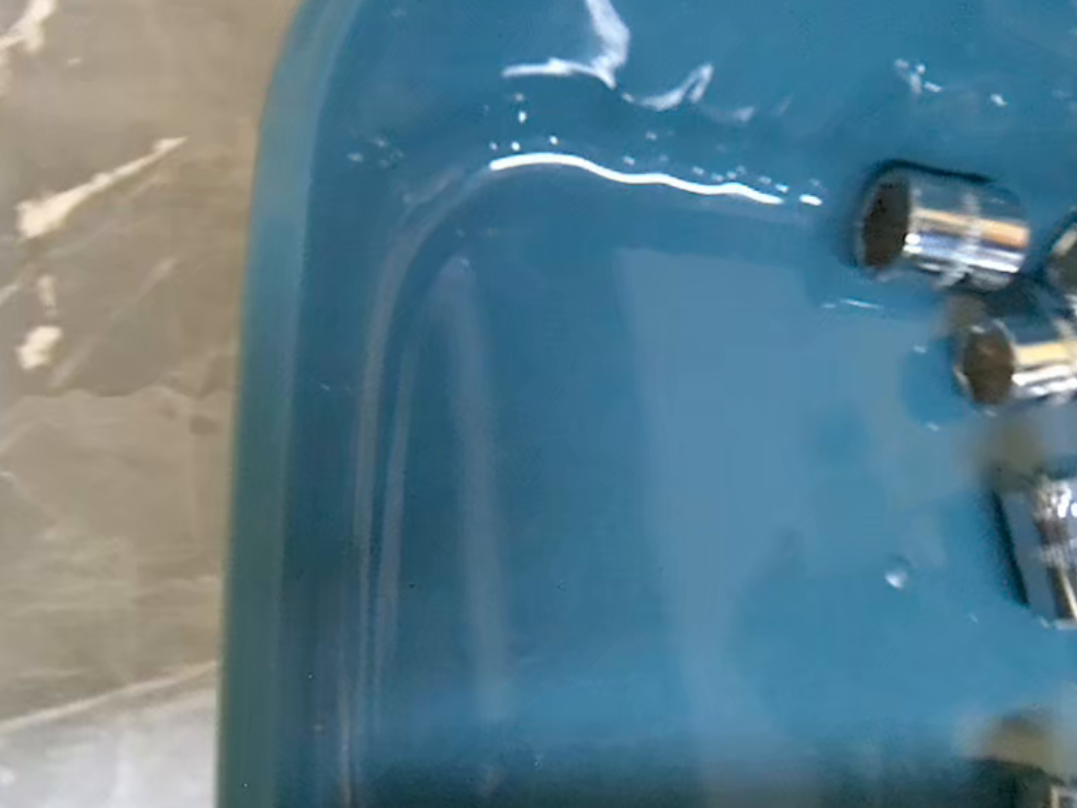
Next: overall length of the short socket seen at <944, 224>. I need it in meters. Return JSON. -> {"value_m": 0.034}
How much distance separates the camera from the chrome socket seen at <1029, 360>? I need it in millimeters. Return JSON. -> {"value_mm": 187}
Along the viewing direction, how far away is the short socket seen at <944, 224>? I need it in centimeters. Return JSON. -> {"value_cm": 17.8}
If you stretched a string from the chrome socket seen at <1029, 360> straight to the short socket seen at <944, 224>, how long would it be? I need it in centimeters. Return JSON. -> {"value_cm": 3.2}
